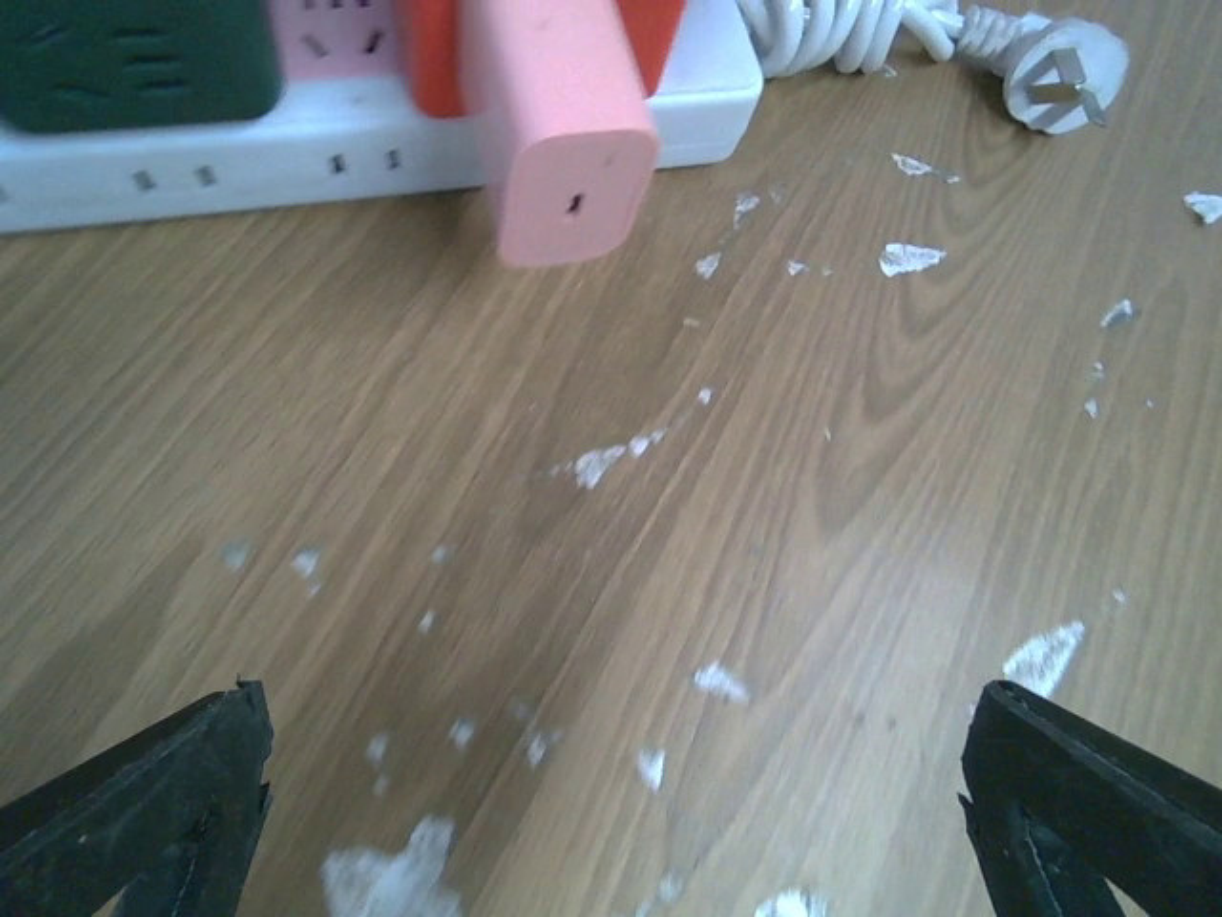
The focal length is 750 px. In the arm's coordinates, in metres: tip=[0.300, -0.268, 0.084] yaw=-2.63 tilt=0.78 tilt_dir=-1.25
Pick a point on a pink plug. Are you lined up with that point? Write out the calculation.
Pink plug: pixel (554, 94)
Where the gripper would land if lowered vertically: (555, 728)
Error right in the image ≈ -0.008 m
Error up in the image ≈ 0.098 m
Image right, in the arm's axes = (cos(yaw), sin(yaw)) = (cos(-2.63), sin(-2.63)) = (-0.872, -0.490)
Image up, in the arm's axes = (-sin(yaw), cos(yaw)) = (0.490, -0.872)
Move = error right * image right + error up * image up = -0.008 * (-0.872, -0.490) + 0.098 * (0.490, -0.872) = (0.055, -0.082) m
New position = tip + move = (0.300, -0.268) + (0.055, -0.082) = (0.355, -0.350) m
Distance to move = sqrt(0.055^2 + (-0.082)^2) = 0.099 m
Lined up (within 0.02 m)? 0.099 >= 0.02, so no
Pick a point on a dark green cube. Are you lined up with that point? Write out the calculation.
Dark green cube: pixel (86, 65)
Where the gripper would land if lowered vertically: (555, 728)
Error right in the image ≈ -0.091 m
Error up in the image ≈ 0.115 m
Image right, in the arm's axes = (cos(yaw), sin(yaw)) = (cos(-2.63), sin(-2.63)) = (-0.872, -0.490)
Image up, in the arm's axes = (-sin(yaw), cos(yaw)) = (0.490, -0.872)
Move = error right * image right + error up * image up = -0.091 * (-0.872, -0.490) + 0.115 * (0.490, -0.872) = (0.136, -0.056) m
New position = tip + move = (0.300, -0.268) + (0.136, -0.056) = (0.436, -0.324) m
Distance to move = sqrt(0.136^2 + (-0.056)^2) = 0.147 m
Lined up (within 0.02 m)? 0.147 >= 0.02, so no
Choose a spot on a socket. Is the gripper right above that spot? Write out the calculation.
Socket: pixel (333, 39)
Where the gripper would land if lowered vertically: (555, 728)
Error right in the image ≈ -0.055 m
Error up in the image ≈ 0.149 m
Image right, in the arm's axes = (cos(yaw), sin(yaw)) = (cos(-2.63), sin(-2.63)) = (-0.872, -0.490)
Image up, in the arm's axes = (-sin(yaw), cos(yaw)) = (0.490, -0.872)
Move = error right * image right + error up * image up = -0.055 * (-0.872, -0.490) + 0.149 * (0.490, -0.872) = (0.121, -0.103) m
New position = tip + move = (0.300, -0.268) + (0.121, -0.103) = (0.421, -0.371) m
Distance to move = sqrt(0.121^2 + (-0.103)^2) = 0.159 m
Lined up (within 0.02 m)? 0.159 >= 0.02, so no
